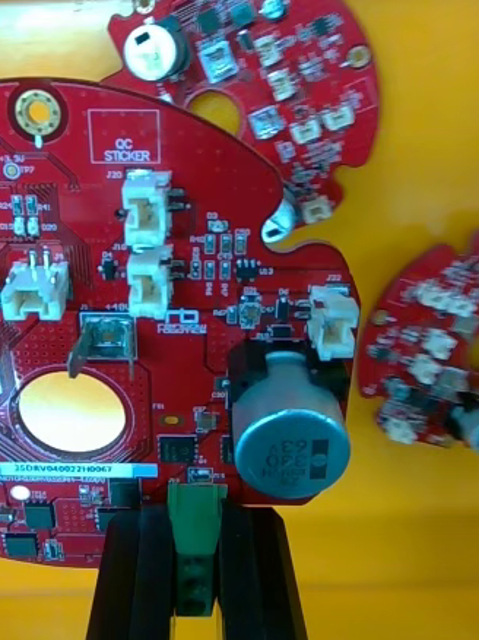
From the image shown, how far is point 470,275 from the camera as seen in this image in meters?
0.209

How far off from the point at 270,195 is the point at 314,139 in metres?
0.108

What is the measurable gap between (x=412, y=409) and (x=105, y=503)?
0.153 meters

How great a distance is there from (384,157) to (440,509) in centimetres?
16.0

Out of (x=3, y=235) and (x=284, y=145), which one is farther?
(x=284, y=145)

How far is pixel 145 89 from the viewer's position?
182mm

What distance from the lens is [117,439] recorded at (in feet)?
0.334

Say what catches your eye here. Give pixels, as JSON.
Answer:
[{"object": "small green connector", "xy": [194, 513]}, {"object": "round red circuit board", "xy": [110, 298]}]

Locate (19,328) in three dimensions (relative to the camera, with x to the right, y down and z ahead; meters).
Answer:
(-0.036, 0.001, 0.091)

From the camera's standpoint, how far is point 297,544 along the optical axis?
0.273m

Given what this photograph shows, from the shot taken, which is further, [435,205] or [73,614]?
[73,614]

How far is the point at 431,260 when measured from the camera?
8.07 inches

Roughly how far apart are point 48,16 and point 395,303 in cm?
15.3

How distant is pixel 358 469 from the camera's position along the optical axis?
0.256 meters

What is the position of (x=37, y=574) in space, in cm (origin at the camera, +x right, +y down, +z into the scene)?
(-9.6, 12.0, 27.8)

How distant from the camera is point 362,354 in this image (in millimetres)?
216

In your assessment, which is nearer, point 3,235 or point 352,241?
point 3,235

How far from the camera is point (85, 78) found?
183 mm
